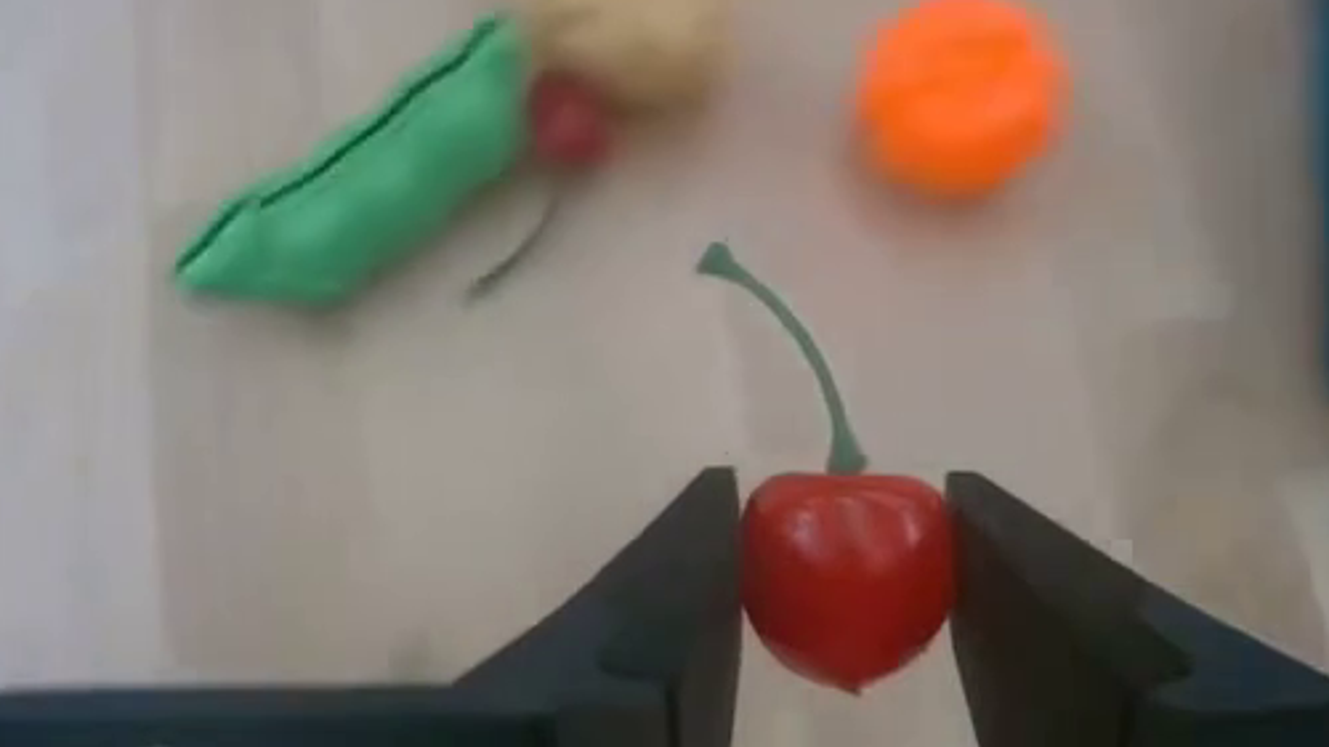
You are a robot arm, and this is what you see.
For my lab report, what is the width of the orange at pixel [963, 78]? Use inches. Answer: Approximately 2.0 inches.
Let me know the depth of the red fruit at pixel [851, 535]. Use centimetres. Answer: It's 9.0 centimetres away.
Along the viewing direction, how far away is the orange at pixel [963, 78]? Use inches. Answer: 8.2 inches, roughly.
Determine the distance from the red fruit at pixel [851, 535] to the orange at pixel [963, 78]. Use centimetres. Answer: About 15.3 centimetres apart.
